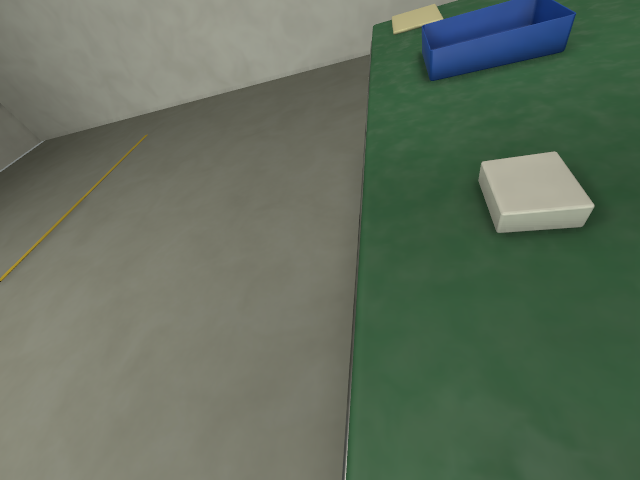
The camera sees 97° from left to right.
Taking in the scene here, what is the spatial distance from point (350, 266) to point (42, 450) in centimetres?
165.1

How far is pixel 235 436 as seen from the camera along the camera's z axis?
1102 millimetres

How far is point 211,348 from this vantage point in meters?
1.390

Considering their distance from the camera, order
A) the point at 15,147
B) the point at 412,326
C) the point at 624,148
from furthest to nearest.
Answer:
the point at 15,147 → the point at 624,148 → the point at 412,326

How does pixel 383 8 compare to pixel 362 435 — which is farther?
pixel 383 8

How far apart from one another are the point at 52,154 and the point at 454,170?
621.4cm

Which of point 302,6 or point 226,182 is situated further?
point 302,6

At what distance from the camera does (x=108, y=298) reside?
6.064 ft

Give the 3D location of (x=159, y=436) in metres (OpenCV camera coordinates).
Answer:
(-0.671, 0.822, 1.181)

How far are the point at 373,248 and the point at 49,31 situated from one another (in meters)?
5.864

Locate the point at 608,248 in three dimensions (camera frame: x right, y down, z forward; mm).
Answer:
(349, 10, 341)

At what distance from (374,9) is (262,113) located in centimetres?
174.1

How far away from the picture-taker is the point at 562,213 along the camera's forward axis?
0.353 metres

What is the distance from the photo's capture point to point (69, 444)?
1266mm

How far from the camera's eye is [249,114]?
3.329m

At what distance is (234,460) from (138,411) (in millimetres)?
556

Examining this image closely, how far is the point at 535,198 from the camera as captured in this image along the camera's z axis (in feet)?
1.210

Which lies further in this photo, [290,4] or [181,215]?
[290,4]

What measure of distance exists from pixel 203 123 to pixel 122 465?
3.458 metres

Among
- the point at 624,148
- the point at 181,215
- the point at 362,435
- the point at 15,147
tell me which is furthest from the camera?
the point at 15,147

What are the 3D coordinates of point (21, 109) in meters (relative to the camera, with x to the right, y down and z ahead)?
(-5.172, -2.261, 4.892)

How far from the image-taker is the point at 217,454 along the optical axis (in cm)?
107.8

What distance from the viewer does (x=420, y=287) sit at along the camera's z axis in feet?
1.229
